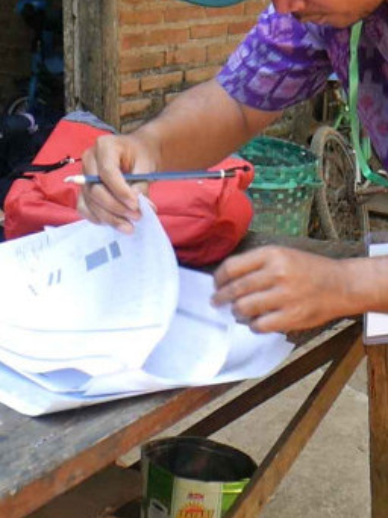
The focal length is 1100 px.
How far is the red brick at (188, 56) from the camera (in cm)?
506.2
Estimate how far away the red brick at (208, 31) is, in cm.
519.9
